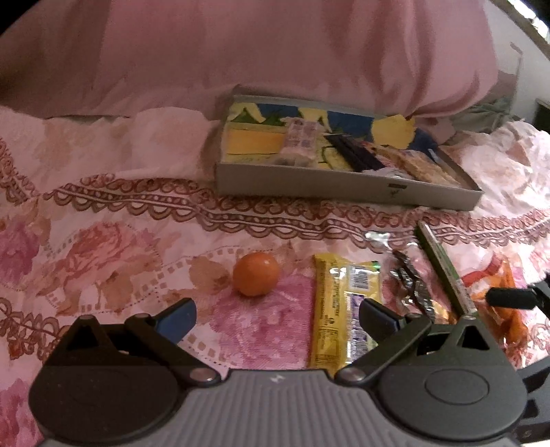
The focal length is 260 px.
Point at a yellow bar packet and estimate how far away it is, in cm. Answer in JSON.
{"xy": [344, 283], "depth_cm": 18.3}
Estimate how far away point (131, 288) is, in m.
0.166
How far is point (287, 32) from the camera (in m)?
0.385
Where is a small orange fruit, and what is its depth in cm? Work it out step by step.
Location: (256, 272)
Edges: (232, 274), (279, 274)
Apparent span = 279 - 232 = 47 px
Actual span: about 3.3 cm
Depth = focal length * actual span / apparent span = 260 * 3.3 / 47 = 18.3 cm
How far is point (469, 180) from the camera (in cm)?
29.4
